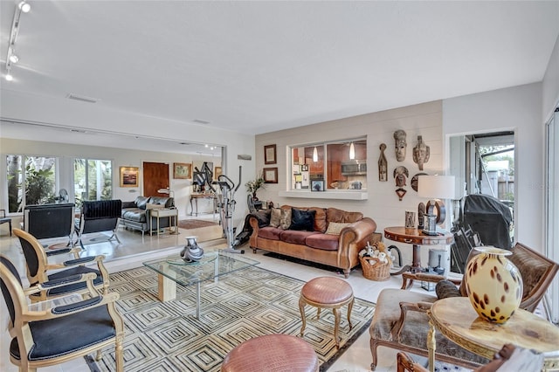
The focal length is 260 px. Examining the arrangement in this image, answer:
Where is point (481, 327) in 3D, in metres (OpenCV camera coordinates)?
(0.95, 0.66, 1.24)

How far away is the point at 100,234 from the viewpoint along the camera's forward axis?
22.1 feet

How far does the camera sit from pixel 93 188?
838cm

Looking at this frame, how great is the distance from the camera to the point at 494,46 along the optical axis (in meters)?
2.33

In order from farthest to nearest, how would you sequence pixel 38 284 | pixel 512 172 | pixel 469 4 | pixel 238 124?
pixel 238 124 > pixel 512 172 > pixel 38 284 > pixel 469 4

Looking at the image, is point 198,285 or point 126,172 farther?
point 126,172

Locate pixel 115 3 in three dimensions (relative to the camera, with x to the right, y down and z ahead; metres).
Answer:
(-1.08, -1.20, 1.73)

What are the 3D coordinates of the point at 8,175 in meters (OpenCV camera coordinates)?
(-7.00, -0.26, 6.82)

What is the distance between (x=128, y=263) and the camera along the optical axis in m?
4.46

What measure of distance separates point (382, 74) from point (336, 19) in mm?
1224

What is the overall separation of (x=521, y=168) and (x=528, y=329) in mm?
2816

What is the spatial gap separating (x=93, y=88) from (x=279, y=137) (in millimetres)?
3566

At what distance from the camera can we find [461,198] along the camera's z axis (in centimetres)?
390

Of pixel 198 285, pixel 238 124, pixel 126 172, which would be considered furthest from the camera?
pixel 126 172

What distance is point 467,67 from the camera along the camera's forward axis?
2756mm

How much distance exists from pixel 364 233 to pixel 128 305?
10.4ft

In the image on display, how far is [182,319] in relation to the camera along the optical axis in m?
2.66

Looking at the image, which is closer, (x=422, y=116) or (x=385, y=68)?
(x=385, y=68)

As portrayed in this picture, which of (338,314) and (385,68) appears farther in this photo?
(385,68)

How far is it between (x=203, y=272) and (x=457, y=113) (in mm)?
3965

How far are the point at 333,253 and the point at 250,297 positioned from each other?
143 centimetres

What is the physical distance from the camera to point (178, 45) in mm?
2293

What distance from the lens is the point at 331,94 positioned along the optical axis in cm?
360
